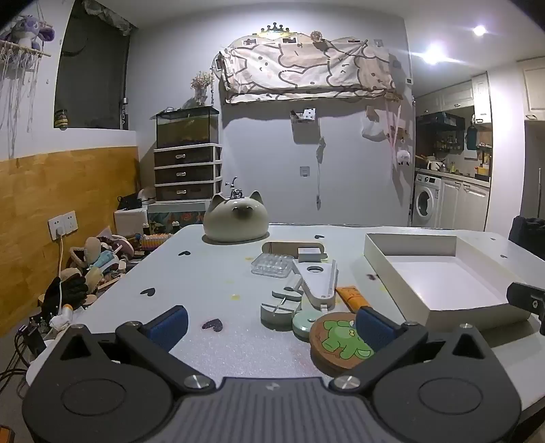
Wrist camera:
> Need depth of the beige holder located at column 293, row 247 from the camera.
Roughly 55.5 centimetres.
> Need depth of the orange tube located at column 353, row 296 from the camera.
Roughly 37.7 centimetres.
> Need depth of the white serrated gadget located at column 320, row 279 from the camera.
Roughly 45.4 centimetres.
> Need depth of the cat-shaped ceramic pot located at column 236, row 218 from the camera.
Roughly 63.0 centimetres.
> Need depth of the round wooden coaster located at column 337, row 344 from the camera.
Roughly 27.2 centimetres.
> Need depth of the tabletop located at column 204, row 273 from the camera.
Roughly 48.7 centimetres.
